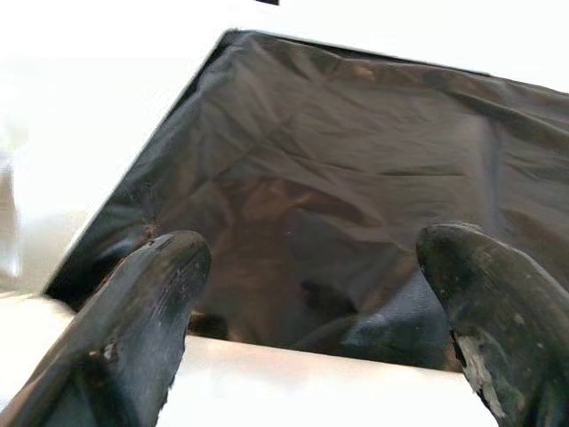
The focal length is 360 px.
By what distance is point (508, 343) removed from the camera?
0.214ft

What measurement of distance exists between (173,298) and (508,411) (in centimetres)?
6.8

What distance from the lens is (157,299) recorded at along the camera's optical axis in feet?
0.222

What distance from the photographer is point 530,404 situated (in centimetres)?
6.2

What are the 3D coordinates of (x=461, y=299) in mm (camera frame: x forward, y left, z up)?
(79, -39, -20)

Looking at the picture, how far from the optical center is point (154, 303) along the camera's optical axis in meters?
0.067

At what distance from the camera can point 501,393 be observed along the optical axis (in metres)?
0.069

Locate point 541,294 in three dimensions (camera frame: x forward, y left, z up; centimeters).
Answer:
(6.3, -4.5, -1.5)

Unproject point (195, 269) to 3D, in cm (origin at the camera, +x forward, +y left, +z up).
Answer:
(8.5, 2.1, -1.4)

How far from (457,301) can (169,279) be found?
0.063 metres

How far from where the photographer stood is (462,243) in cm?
8.2

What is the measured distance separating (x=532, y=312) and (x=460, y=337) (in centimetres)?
2.2

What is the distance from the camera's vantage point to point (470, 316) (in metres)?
0.076

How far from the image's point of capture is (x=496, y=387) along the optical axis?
7.0 cm

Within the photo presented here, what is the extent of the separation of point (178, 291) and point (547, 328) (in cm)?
6.8

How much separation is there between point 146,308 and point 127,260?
0.017 metres

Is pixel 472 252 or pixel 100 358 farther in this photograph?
pixel 472 252

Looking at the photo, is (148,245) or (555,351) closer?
(555,351)

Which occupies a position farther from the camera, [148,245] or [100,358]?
[148,245]

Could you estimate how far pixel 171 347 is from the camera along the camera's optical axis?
2.97 inches

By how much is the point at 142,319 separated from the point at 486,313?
6.5 centimetres
